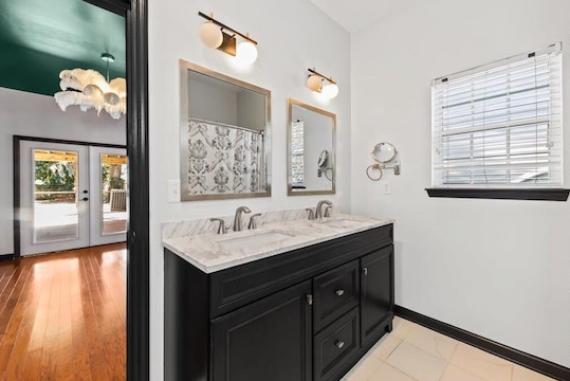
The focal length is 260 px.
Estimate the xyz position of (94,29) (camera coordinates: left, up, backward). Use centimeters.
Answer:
(184, 157, -254)

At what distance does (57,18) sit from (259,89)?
2141mm

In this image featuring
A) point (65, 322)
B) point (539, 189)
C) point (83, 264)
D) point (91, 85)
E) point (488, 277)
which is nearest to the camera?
point (539, 189)

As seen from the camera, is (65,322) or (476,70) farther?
(65,322)

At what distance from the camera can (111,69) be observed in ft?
11.5

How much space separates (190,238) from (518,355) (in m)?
2.23

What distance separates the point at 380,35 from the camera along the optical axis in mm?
2307

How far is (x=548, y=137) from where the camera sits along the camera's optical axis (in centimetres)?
149

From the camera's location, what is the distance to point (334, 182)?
7.92ft

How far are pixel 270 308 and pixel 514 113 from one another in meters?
1.98

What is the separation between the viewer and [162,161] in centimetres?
140

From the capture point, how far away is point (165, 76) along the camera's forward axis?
1.40 meters

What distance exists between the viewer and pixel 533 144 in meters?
1.55

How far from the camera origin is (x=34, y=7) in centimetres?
226

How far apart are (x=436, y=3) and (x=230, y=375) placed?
2.79 metres

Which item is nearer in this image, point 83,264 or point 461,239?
point 461,239

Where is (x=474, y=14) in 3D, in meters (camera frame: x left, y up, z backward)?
(-1.39, 1.29, -1.75)

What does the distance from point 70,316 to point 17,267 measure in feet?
7.53

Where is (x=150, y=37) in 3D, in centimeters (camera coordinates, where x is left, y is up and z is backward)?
(69, 79, -134)

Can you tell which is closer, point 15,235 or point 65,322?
point 65,322

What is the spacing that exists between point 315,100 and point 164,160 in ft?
4.56

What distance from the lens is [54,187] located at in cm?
454

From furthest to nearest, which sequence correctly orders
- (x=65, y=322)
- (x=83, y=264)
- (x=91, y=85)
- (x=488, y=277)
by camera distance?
(x=83, y=264) → (x=91, y=85) → (x=65, y=322) → (x=488, y=277)
